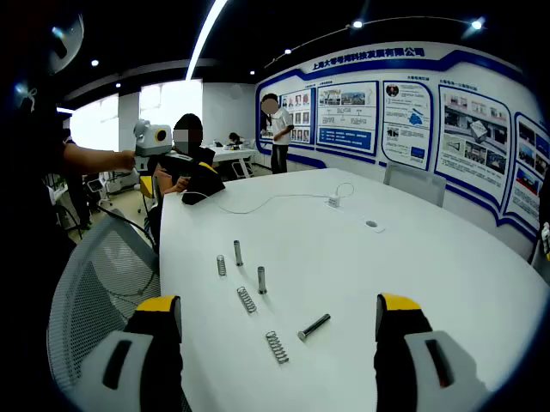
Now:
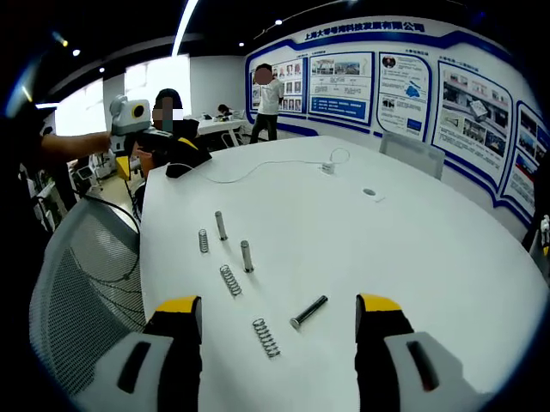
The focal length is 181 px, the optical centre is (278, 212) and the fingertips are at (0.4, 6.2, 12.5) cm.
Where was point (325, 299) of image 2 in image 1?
[328, 317]
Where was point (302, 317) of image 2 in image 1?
[309, 330]
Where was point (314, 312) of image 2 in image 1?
[319, 327]
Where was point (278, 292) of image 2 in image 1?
[288, 310]
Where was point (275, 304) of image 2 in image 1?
[285, 320]
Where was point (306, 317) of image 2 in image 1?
[311, 331]
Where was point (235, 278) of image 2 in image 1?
[251, 298]
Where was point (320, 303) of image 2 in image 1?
[324, 320]
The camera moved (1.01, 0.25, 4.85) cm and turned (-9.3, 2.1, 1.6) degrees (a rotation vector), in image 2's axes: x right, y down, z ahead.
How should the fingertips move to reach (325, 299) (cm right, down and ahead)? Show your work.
In image 1: (328, 317)
Lens distortion: too large to triangulate
Estimated depth: about 21.7 cm
Right of the camera: about 6.3 cm
Down from the camera: about 11.7 cm
Offset = (right, down, depth) - fingertips = (6.3, 11.7, 21.7) - (0.4, 6.2, 12.5) = (5.9, 5.5, 9.2) cm
Between the fingers? no
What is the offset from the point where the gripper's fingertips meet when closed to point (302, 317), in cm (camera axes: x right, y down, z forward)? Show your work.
In image 1: (309, 330)
Lens distortion: too large to triangulate
Estimated depth: about 19.3 cm
Right of the camera: about 3.0 cm
Down from the camera: about 12.8 cm
Offset = (right, down, depth) - fingertips = (3.0, 12.8, 19.3) - (0.4, 6.2, 12.5) = (2.6, 6.6, 6.8) cm
Between the fingers? no
